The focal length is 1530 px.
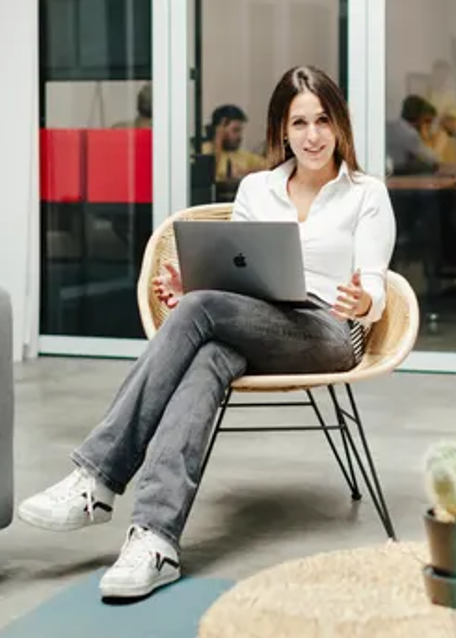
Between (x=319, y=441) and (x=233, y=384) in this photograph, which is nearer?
(x=233, y=384)

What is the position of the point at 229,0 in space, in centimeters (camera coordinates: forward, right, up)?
(698, 1, 146)

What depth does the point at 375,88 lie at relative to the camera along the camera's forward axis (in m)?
6.77

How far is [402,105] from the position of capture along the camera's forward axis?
679cm

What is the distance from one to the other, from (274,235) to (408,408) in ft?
7.33

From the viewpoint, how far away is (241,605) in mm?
2207

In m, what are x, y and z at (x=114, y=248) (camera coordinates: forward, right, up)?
(7.21, -0.53, 0.33)

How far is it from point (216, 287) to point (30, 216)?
3561mm

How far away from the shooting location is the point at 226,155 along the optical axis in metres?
7.02

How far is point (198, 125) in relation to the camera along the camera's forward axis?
7023mm

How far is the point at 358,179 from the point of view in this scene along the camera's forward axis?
4042mm

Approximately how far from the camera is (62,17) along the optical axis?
7143 millimetres

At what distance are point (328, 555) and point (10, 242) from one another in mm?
4940

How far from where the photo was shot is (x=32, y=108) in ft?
23.4

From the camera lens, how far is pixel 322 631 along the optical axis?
2.07m

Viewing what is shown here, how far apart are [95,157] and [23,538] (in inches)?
141

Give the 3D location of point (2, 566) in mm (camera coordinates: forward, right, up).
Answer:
(3534, -513, -564)

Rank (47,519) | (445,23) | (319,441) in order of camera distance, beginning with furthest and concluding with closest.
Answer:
(445,23), (319,441), (47,519)

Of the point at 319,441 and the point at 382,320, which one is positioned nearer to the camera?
the point at 382,320

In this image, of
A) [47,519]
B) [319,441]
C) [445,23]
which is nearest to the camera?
[47,519]

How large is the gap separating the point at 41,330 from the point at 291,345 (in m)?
3.78

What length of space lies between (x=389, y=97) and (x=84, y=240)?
1.59 m

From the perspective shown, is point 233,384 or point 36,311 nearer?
point 233,384
